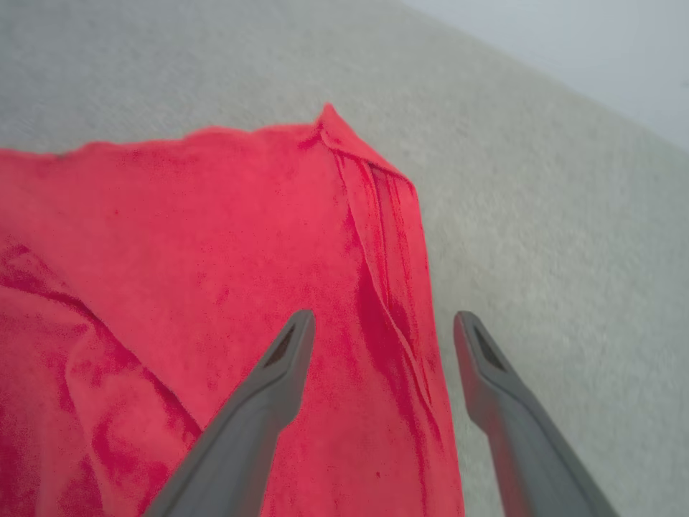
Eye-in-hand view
The additional distance from the camera to pixel x=76, y=41, beyond pixel x=584, y=314, is 8.1 cm.
From the lens, pixel x=413, y=202 is about 21.8 cm away.
The estimated distance from pixel x=668, y=268 to pixel x=413, y=202 is 17.9 cm.
The distance between the lens and pixel x=364, y=483 is 16.3 cm.
